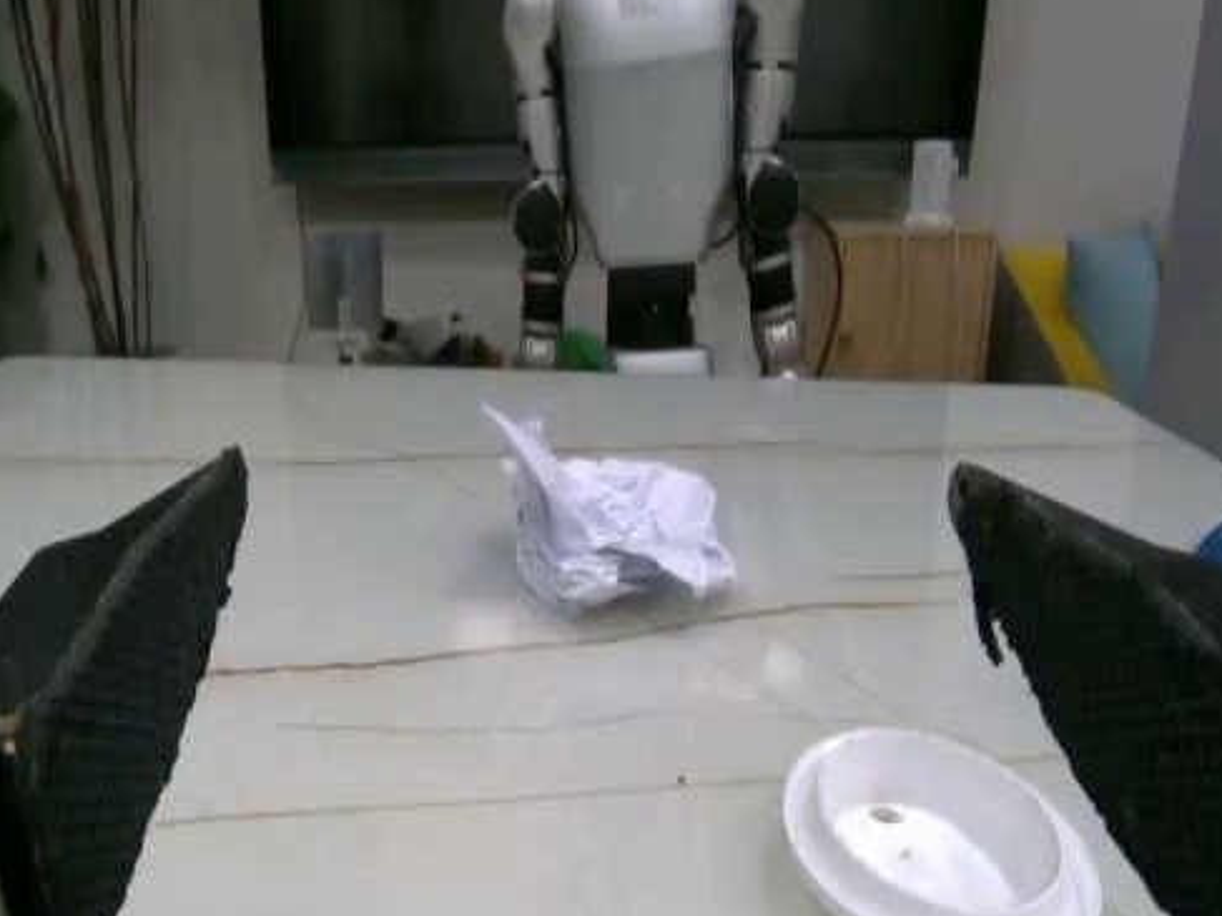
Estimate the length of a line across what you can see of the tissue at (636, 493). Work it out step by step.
True size: about 11.5 cm
Edges: (514, 521), (703, 479)
Size in pixels = sqrt((703 - 514)^2 + (521 - 479)^2) = 194 px
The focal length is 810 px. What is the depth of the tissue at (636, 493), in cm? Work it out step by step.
Distance = focal length * true size / size in pixels = 810 * 11.5 / 194 = 48.0 cm
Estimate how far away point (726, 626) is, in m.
0.417
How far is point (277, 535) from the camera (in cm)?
53.1
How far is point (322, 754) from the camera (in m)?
0.335
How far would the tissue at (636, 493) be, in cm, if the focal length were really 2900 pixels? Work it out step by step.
Distance = focal length * true size / size in pixels = 2900 * 11.5 / 194 = 171.9 cm
